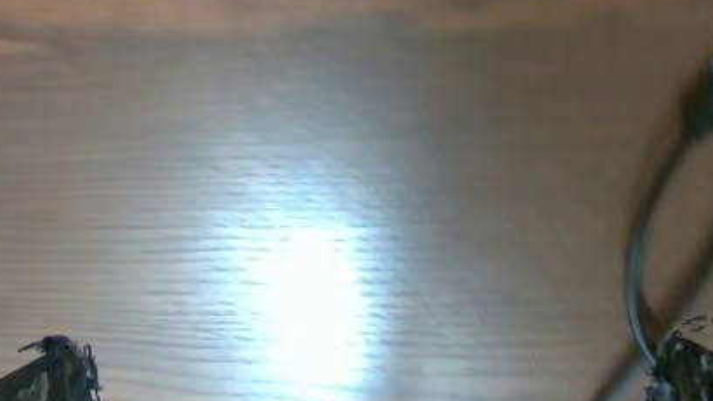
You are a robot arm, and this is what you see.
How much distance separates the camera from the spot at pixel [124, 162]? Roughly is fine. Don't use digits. two hundred thirty-three millimetres
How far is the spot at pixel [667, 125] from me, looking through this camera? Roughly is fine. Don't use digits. two hundred one millimetres
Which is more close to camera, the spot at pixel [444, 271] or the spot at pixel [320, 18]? the spot at pixel [320, 18]
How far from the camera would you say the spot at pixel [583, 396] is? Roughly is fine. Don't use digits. two hundred fifty millimetres
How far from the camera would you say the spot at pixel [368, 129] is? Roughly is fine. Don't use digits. two hundred fifteen millimetres
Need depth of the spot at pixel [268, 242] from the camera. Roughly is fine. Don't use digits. two hundred thirty-nine millimetres
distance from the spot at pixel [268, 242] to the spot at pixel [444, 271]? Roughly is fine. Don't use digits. seventy-five millimetres
